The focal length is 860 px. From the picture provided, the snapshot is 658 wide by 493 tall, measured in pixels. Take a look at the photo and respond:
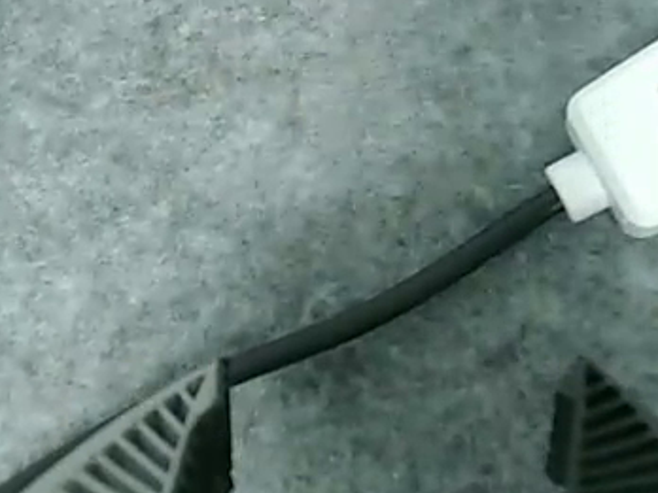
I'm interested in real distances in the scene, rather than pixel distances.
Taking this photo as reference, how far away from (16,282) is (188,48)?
0.055 m

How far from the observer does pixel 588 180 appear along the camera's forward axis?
0.141 metres

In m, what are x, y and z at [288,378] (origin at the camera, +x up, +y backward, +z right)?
(-0.024, -0.155, -0.007)

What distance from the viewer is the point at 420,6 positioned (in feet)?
0.514

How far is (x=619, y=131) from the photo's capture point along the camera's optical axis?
138mm

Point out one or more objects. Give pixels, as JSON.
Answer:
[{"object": "black cord", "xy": [394, 303]}]

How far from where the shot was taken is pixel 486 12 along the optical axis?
0.156 m

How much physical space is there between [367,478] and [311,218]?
1.88 inches

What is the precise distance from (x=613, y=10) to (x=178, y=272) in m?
0.092

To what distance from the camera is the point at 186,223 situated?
0.160m

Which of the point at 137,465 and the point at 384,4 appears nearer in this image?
the point at 137,465

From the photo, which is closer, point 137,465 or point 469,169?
point 137,465

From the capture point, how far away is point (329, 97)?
0.158 m

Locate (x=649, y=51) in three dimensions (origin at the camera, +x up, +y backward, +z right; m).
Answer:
(0.031, -0.140, 0.051)

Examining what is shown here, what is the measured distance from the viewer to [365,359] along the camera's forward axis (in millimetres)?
154

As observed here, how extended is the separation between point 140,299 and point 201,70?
0.146 ft

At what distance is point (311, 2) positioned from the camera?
0.520 ft
